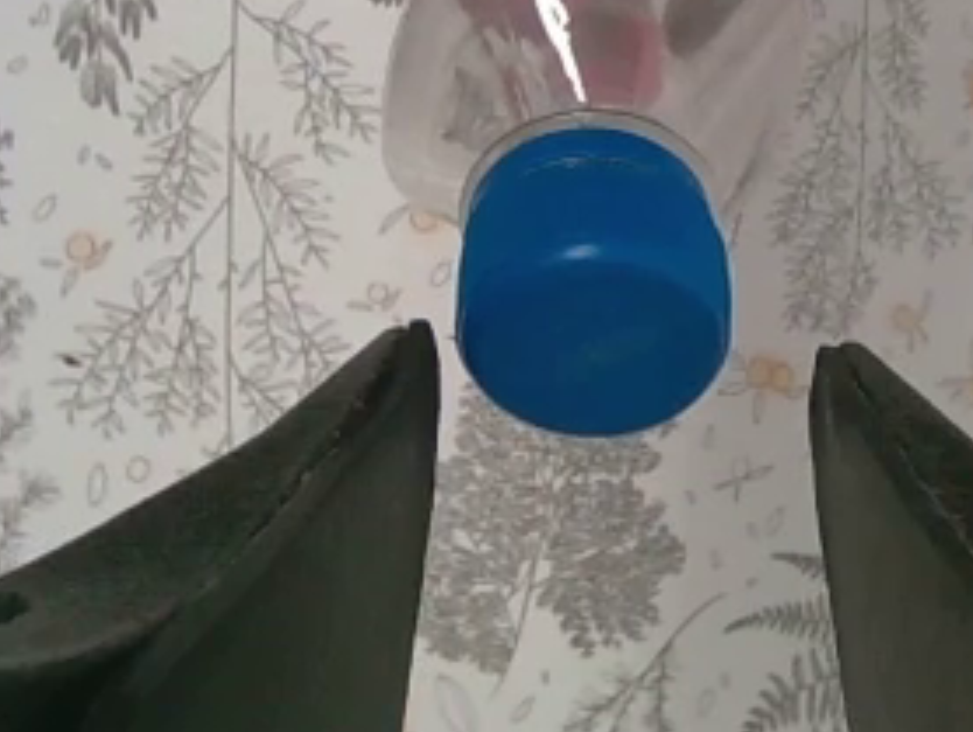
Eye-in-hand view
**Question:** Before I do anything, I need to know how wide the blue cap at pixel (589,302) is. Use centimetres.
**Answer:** Around 3 cm.

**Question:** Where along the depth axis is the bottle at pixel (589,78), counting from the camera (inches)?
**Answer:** Around 7 in.

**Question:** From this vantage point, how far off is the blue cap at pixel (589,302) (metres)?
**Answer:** Around 0.15 m.

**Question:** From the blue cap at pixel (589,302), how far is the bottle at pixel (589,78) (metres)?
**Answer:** Around 0.03 m.

